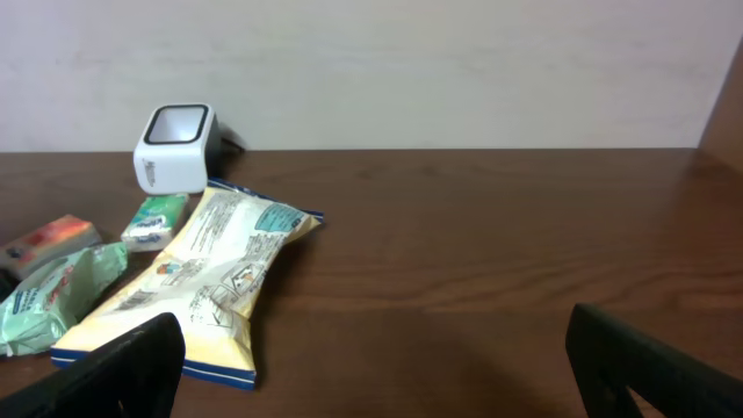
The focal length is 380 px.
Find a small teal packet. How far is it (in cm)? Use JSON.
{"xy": [156, 221], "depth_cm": 38.3}
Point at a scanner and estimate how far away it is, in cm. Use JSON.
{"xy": [175, 146], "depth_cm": 46.4}
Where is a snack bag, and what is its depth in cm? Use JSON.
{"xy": [199, 279], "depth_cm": 29.3}
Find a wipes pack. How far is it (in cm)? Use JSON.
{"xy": [58, 295], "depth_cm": 28.1}
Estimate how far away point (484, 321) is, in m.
0.307
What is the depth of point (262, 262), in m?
0.297
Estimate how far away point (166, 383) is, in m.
0.084
